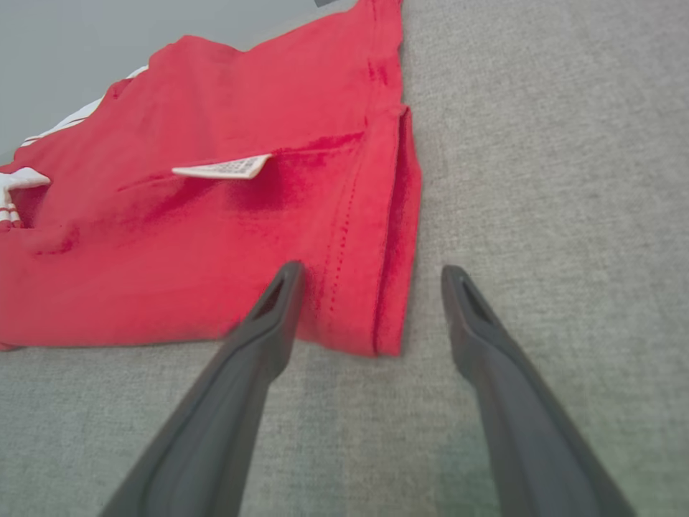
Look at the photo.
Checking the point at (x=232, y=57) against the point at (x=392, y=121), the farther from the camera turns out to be the point at (x=232, y=57).
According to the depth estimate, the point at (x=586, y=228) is 98 millimeters from the camera.
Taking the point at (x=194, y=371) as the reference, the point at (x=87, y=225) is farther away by 63 millimeters.
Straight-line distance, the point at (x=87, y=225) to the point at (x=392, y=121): 169 millimeters.
